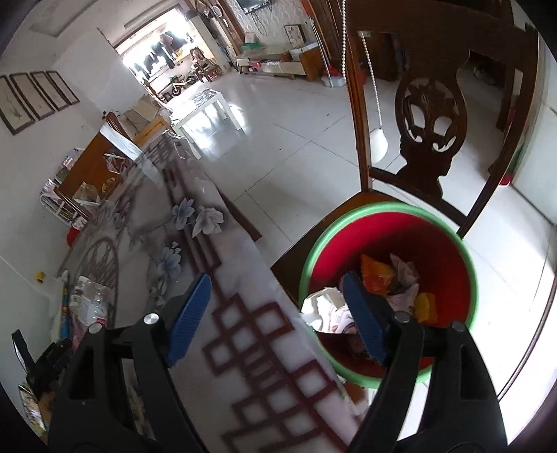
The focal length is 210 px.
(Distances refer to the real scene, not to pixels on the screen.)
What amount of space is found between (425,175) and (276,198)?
3.119 ft

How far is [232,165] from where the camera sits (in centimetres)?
166.3

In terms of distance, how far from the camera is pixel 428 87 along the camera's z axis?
264mm

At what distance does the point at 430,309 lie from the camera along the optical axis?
0.860ft

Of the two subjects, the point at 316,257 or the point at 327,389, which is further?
the point at 316,257

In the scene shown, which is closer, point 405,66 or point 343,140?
point 343,140

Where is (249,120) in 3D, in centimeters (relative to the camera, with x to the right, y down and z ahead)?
(-28.6, -99.2, 200.9)

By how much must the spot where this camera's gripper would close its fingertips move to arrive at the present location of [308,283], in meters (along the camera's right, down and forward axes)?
(0.039, 0.046, 0.133)

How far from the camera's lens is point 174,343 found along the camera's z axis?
0.217ft

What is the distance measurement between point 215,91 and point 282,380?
2.221 m

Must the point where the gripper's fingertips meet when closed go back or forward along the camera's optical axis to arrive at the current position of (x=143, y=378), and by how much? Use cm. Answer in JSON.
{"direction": "back", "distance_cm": 8.8}

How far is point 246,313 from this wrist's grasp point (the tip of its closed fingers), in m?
0.093

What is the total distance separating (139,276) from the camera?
0.293 m

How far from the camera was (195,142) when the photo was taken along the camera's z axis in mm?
2222

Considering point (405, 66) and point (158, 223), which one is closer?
point (158, 223)

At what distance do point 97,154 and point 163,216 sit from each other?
1.860 ft

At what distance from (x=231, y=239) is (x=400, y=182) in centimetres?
44.7

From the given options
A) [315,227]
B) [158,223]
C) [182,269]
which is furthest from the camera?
[315,227]

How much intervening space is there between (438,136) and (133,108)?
11.442 feet

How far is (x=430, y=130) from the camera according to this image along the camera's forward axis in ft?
1.057

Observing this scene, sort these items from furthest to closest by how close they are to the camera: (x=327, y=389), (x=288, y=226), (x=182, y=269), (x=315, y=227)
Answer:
(x=288, y=226) → (x=315, y=227) → (x=182, y=269) → (x=327, y=389)

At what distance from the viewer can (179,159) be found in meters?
0.444

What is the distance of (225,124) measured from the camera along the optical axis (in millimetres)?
2178

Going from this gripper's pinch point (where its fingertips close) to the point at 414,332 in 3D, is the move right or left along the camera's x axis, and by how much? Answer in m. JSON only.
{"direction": "right", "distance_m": 0.048}

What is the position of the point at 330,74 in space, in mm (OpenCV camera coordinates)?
(535, -1436, 1740)

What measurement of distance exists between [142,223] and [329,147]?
1258 mm

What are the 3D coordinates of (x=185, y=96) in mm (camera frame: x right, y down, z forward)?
(-2062, -2759, 3944)
